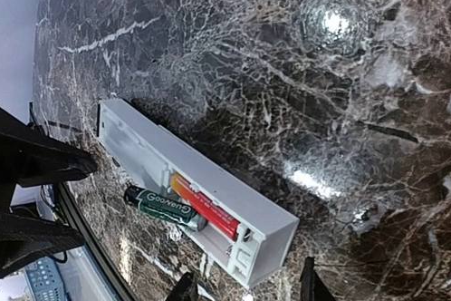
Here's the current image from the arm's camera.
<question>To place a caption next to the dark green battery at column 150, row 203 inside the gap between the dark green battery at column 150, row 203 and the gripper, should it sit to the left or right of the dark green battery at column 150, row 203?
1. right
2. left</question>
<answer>1</answer>
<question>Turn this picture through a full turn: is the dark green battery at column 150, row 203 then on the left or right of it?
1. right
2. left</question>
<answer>2</answer>
